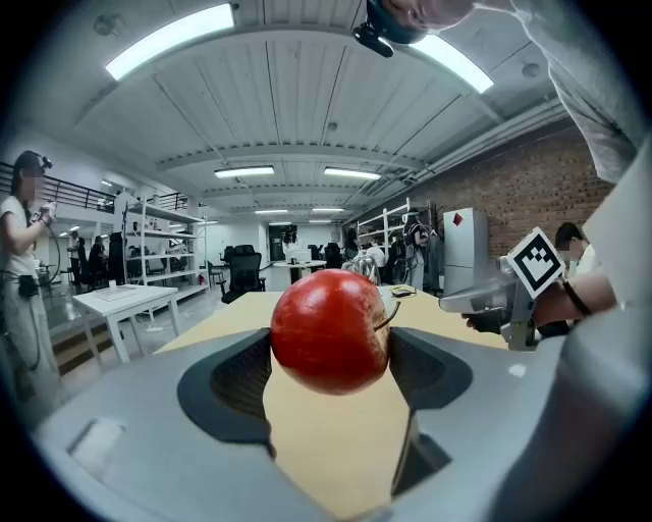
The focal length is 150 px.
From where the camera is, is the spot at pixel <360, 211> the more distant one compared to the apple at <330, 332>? Yes
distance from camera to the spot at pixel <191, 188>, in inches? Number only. 117.1
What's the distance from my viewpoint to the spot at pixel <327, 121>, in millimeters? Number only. 1802
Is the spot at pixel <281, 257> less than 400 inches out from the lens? Yes
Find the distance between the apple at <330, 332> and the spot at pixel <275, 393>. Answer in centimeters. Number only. 25.9
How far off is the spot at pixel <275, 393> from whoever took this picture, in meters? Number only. 0.208
